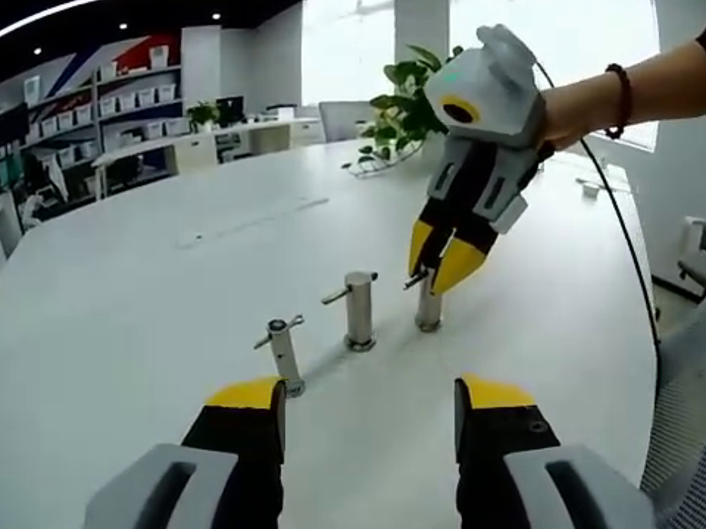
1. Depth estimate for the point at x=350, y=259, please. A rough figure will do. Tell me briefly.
I'd say 15 inches.
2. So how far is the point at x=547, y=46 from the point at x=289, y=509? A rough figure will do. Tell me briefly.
Looks like 109 inches.
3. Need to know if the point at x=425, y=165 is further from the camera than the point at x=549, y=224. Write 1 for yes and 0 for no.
1
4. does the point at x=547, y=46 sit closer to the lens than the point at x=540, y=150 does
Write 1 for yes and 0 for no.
0
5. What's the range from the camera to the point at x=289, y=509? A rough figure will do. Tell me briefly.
5 inches or so.
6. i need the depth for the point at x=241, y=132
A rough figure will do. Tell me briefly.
143 inches from the camera.
